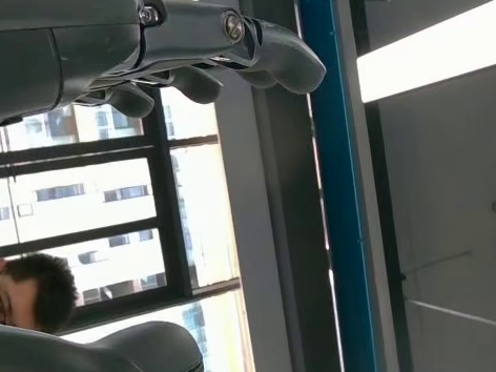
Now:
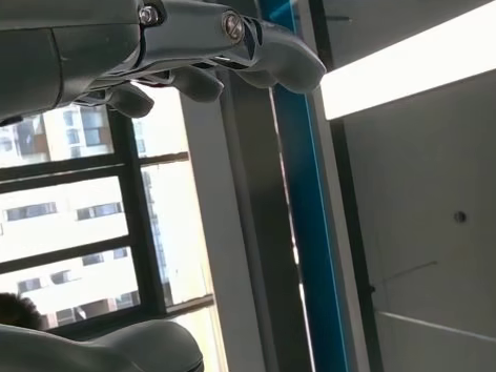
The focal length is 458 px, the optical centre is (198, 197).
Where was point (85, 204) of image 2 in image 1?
[112, 186]
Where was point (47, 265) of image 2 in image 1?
[75, 245]
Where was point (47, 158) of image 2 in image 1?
[76, 139]
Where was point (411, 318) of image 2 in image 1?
[441, 309]
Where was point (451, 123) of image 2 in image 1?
[492, 108]
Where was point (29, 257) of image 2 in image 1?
[58, 237]
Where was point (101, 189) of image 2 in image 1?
[129, 171]
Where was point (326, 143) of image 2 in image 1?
[360, 127]
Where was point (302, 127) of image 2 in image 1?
[336, 110]
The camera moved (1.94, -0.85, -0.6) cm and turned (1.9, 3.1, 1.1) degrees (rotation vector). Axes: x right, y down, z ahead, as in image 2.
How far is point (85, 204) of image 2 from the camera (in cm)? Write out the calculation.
Same point in image 1: (112, 186)
Lens distortion: small
Without the rotation = (112, 186) rotated by (-1.9, -3.1, -1.1) degrees = (86, 203)
Disparity in x = 86 - 85 = 1 px, too small to triangulate
Estimated depth ≈ 266.4 cm
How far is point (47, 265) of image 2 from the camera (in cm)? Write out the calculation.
Same point in image 1: (75, 245)
Lens distortion: small
Without the rotation = (75, 245) rotated by (-1.9, -3.1, -1.1) degrees = (49, 264)
Disparity in x = 49 - 47 = 2 px, too small to triangulate
Estimated depth ≈ 260.4 cm
